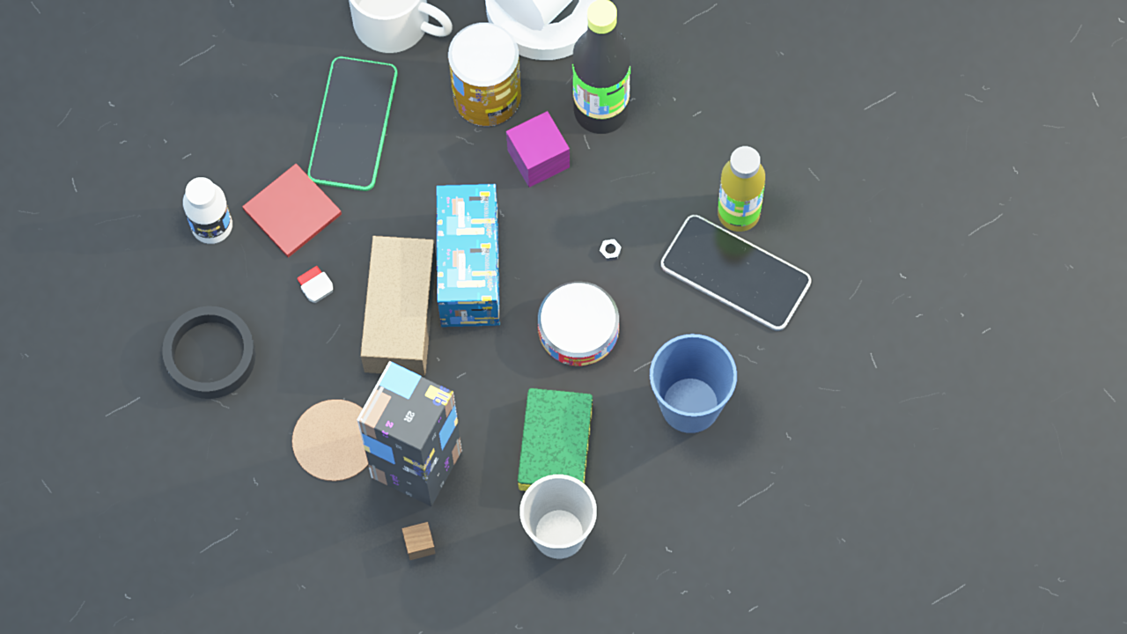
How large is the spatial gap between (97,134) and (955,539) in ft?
3.344

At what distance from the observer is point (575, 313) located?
9.613 feet

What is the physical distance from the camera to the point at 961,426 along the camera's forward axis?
291.8 centimetres

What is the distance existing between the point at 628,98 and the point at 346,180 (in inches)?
12.43

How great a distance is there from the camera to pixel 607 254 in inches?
117.32

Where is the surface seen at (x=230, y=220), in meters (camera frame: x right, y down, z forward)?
(-0.356, -0.103, 2.992)

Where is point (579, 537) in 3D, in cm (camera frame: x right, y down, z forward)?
(1.7, 22.6, 287.7)

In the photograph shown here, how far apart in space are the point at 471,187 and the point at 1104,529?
74.5cm

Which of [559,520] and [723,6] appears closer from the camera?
[559,520]

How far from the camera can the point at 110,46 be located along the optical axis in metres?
3.084

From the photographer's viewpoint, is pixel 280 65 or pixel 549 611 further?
pixel 280 65

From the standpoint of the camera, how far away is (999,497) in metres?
2.891

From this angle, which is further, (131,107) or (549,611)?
(131,107)

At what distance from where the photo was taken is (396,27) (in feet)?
9.920

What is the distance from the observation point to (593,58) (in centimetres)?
289.1

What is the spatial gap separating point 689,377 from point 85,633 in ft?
2.216

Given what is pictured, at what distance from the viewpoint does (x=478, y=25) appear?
9.729ft
